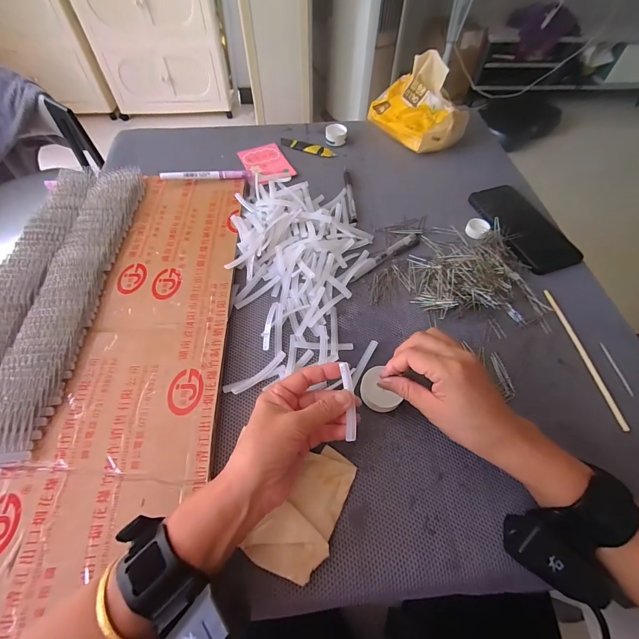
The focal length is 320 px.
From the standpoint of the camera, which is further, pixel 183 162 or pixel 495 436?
pixel 183 162

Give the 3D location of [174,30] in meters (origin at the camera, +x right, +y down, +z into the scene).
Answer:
(-0.765, -1.520, 1.689)

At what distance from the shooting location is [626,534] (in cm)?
22.2

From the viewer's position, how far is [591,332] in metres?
0.371

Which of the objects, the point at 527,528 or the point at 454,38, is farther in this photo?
the point at 454,38

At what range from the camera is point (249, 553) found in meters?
0.250

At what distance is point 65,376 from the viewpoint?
12.71 inches

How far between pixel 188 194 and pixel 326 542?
47.1 centimetres

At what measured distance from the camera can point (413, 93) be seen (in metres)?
0.550

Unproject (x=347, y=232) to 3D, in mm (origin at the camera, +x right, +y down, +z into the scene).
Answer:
(38, -118, 434)

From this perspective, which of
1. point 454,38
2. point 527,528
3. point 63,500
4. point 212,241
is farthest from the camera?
point 454,38

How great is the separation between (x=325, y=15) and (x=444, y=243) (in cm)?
193.5

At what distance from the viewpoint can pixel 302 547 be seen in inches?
9.90

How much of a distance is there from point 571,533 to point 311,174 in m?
0.521

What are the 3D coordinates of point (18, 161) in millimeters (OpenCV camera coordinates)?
(-999, -523, 1064)

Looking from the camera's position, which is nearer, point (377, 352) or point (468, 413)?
point (468, 413)

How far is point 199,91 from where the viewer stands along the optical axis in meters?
1.907

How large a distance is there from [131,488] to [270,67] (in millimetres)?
2787

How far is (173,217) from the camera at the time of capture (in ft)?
1.492

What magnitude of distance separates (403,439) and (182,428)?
21.0cm

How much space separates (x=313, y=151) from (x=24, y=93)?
0.896 meters

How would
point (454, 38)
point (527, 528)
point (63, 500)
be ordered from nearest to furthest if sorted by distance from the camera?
point (527, 528), point (63, 500), point (454, 38)

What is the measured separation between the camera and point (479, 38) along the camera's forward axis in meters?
1.837
